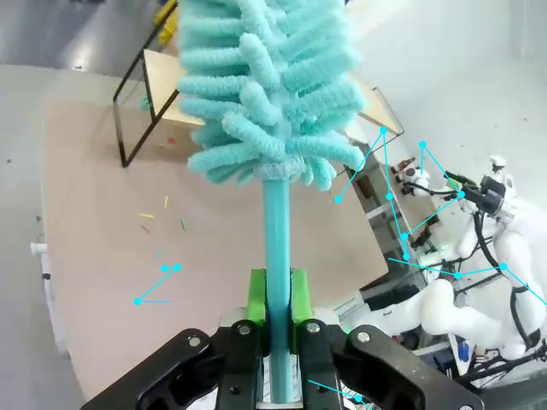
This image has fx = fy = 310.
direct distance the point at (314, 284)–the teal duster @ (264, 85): 822 mm
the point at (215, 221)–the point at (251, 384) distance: 651 mm
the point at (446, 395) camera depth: 70 mm
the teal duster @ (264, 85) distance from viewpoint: 96 mm
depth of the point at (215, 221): 718 mm
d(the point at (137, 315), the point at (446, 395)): 528 mm
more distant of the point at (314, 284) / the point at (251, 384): the point at (314, 284)
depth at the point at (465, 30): 2206 mm
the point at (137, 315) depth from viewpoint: 490 mm
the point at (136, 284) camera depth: 514 mm
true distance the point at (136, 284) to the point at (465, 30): 3258 mm
